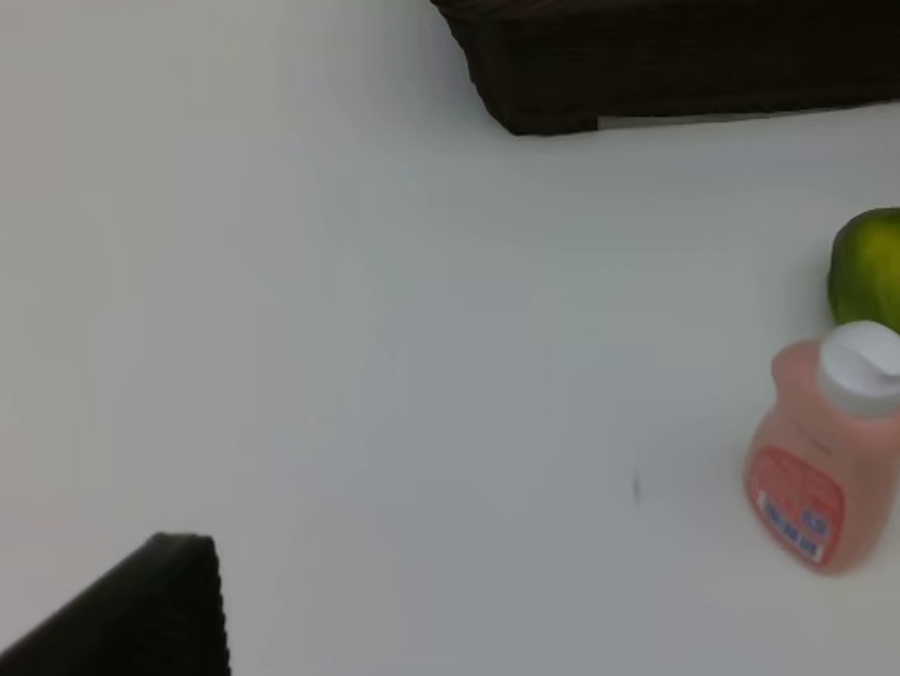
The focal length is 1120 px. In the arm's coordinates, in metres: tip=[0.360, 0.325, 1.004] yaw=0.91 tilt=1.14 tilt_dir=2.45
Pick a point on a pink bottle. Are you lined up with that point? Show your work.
Pink bottle: pixel (830, 452)
Where the gripper would land, going straight down: below the image
Offset right in the image ≈ 0.099 m
Offset up in the image ≈ 0.138 m
Image right, in the arm's axes = (cos(yaw), sin(yaw)) = (cos(0.91), sin(0.91)) = (0.614, 0.790)
Image up, in the arm's axes = (-sin(yaw), cos(yaw)) = (-0.790, 0.614)
Move = offset right × image right + offset up × image up = 0.099 × (0.614, 0.790) + 0.138 × (-0.790, 0.614) = (-0.048, 0.163) m
Target = tip + move = (0.360, 0.325) + (-0.048, 0.163) = (0.312, 0.488) m
Distance to move = √((-0.048)² + 0.163²) = 0.170 m
Lined up (within 0.02 m)? 0.170 ≥ 0.02, so no
